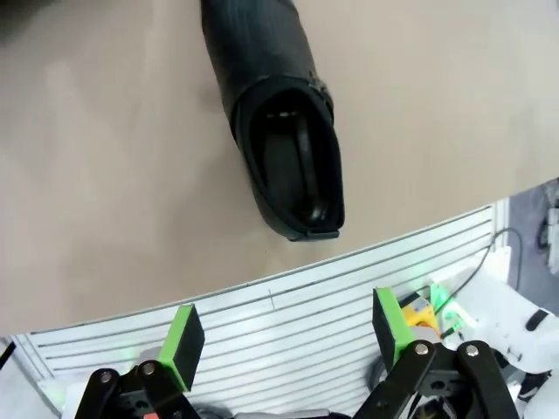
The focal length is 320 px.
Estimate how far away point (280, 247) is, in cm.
32.6
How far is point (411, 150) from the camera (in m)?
0.328
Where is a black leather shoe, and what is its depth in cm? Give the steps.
Pixel: (241, 37)
Endpoints: (232, 130), (331, 98)
Apparent size = √((331 - 232)² + (130 - 98)²) = 104 px
True size ≈ 7.4 cm
Depth = focal length × true size / apparent size = 320 × 7.4 / 104 = 22.8 cm
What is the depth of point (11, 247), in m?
0.258
